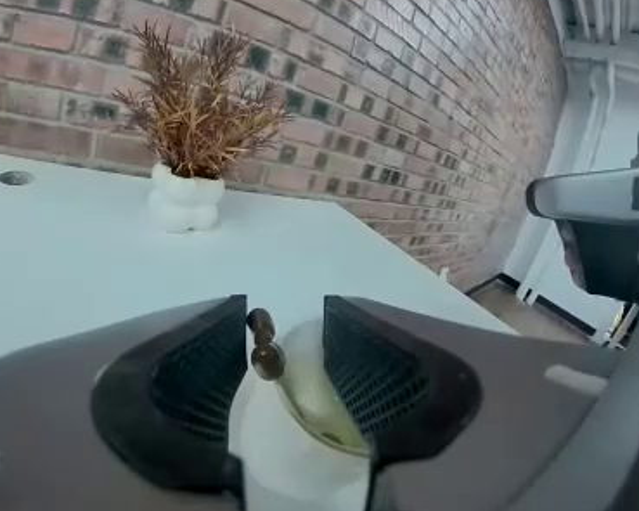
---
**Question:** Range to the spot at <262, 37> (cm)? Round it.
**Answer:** Looks like 38 centimetres.

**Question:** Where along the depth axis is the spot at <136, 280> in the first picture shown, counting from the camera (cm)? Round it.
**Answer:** 23 centimetres from the camera.

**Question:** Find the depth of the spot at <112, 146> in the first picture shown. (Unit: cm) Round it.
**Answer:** The spot at <112, 146> in the first picture shown sits about 35 centimetres away.

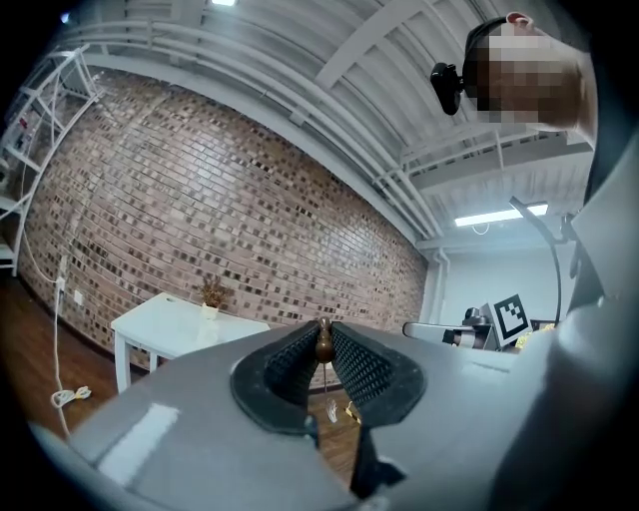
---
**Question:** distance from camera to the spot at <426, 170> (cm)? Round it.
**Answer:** 163 centimetres or so.

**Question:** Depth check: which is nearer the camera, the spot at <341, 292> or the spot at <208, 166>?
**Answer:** Going with the spot at <208, 166>.

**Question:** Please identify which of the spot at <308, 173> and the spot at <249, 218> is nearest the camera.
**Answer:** That's the spot at <249, 218>.

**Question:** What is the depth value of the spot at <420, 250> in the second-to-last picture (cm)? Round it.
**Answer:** It's 123 centimetres away.

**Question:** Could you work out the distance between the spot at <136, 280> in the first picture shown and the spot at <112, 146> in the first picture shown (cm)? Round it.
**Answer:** Just about 30 centimetres.

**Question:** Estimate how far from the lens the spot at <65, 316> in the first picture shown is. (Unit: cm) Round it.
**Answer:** It's about 17 centimetres away.

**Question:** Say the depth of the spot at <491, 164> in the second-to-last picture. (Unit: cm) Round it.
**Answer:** I'd say 128 centimetres.

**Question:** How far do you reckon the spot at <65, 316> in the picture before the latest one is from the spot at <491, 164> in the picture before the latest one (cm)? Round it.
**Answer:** They're about 169 centimetres apart.

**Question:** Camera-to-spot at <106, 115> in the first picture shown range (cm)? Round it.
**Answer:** It's 31 centimetres away.

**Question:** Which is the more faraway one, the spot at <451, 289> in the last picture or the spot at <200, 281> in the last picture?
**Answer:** The spot at <451, 289> in the last picture is deeper.

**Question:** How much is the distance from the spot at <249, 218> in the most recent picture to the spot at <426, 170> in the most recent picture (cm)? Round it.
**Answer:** Straight line: 223 centimetres.

